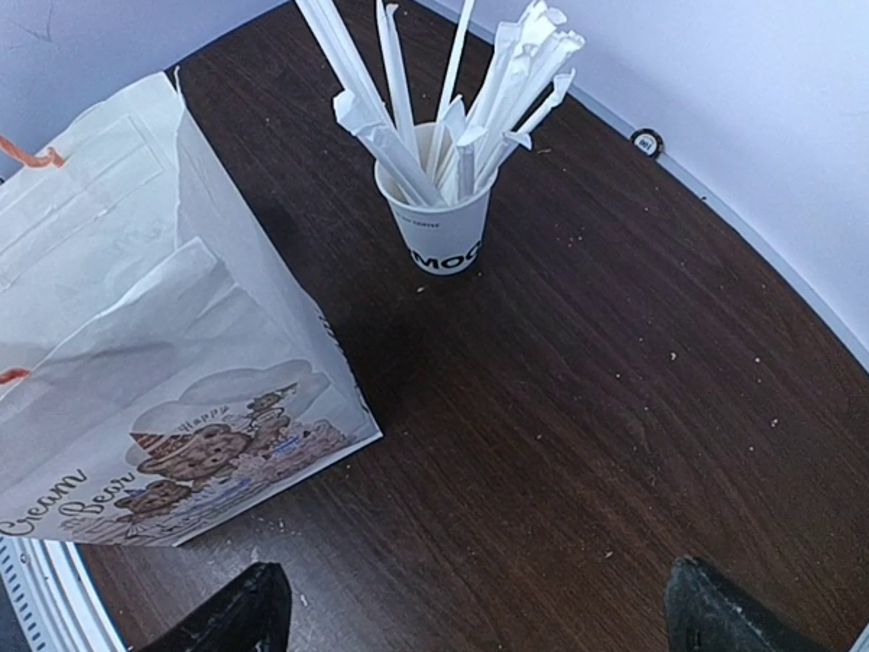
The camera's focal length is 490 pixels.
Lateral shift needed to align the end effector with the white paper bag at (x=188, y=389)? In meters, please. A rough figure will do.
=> Should be 0.11 m to the left.
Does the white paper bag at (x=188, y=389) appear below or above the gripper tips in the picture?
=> The white paper bag at (x=188, y=389) appears above the gripper tips in the picture.
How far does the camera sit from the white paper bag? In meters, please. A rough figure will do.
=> The camera is 0.17 m from the white paper bag.
